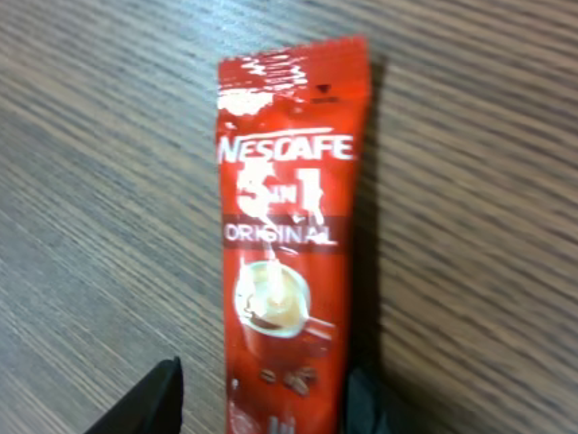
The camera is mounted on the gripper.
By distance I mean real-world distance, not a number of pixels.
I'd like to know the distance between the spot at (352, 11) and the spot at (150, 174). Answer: Approx. 6.3 cm.
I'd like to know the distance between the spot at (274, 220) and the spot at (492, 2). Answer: Approx. 5.8 cm.
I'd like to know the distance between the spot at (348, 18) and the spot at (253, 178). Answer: Approx. 4.0 cm.
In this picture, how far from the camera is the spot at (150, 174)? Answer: Approx. 11.3 cm.
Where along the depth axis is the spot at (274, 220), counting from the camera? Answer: Approx. 8.6 cm.
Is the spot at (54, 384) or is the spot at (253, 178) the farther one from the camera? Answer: The spot at (54, 384).
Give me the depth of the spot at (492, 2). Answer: Approx. 8.4 cm.
